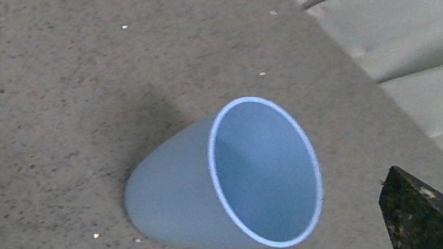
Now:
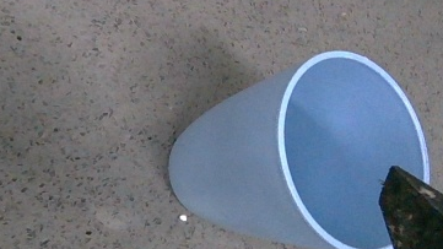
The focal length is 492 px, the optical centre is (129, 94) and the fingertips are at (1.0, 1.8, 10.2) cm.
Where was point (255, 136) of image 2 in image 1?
[192, 163]
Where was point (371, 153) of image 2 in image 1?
[282, 179]
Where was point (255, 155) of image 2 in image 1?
[194, 180]
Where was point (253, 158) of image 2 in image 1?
[192, 183]
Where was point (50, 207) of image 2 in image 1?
[28, 231]
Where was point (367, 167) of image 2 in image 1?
[280, 190]
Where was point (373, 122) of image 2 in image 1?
[283, 155]
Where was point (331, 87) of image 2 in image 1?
[248, 126]
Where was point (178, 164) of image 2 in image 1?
[133, 194]
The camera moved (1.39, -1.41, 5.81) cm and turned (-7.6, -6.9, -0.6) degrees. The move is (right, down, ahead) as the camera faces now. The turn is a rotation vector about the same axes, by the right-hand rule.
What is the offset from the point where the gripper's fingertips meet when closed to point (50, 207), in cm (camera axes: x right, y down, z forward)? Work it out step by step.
Match in image 1: (28, 231)
Lens distortion: small
Without the rotation = (28, 231) rotated by (7.6, 6.9, 0.6) degrees = (89, 160)
Parallax in y = 160 - 207 = -47 px
Pixels from centre = 160 - 94 = 66 px
Depth = (focal length * move down - pixels from centre * move ahead) / parallax = (492 * (-1.41) - 66 * 5.81) / (-47) = (-693.72 - 383.46) / (-47) = -1077.18 / (-47) = 22.9 cm
Right of the camera = (x - centre x) * depth / focal length = (50 - 129) * 22.9 / 492 = -3.7 cm
Down from the camera = (y - centre y) * depth / focal length = (207 - 94) * 22.9 / 492 = 5.3 cm
Offset = (right, down, depth) - fingertips = (-3.7, 5.3, 22.9) - (1.0, 1.8, 10.2) = (-4.7, 3.5, 12.7) cm
Between the fingers? no
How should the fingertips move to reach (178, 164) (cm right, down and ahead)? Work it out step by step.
Match in image 1: (133, 194)
Lens distortion: small
Without the rotation = (133, 194) rotated by (7.6, 6.9, 0.6) degrees = (191, 128)
Parallax in y = 128 - 164 = -36 px
Pixels from centre = 128 - 94 = 34 px
Depth = (focal length * move down - pixels from centre * move ahead) / parallax = (492 * (-1.41) - 34 * 5.81) / (-36) = (-693.72 - 197.54) / (-36) = -891.26 / (-36) = 24.8 cm
Right of the camera = (x - centre x) * depth / focal length = (178 - 129) * 24.8 / 492 = 2.5 cm
Down from the camera = (y - centre y) * depth / focal length = (164 - 94) * 24.8 / 492 = 3.5 cm
Offset = (right, down, depth) - fingertips = (2.5, 3.5, 24.8) - (1.0, 1.8, 10.2) = (1.5, 1.7, 14.6) cm
Between the fingers? no
